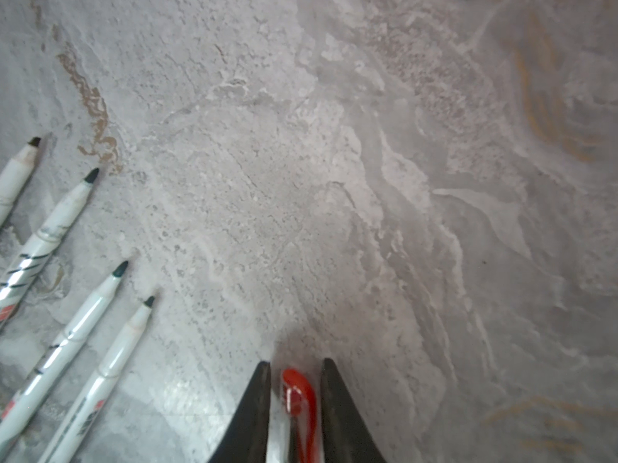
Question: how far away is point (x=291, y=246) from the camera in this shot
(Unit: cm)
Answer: 10.4 cm

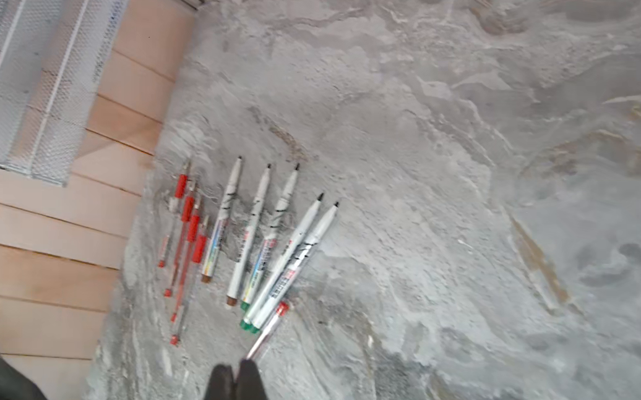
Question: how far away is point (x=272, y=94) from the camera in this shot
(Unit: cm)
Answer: 44.7 cm

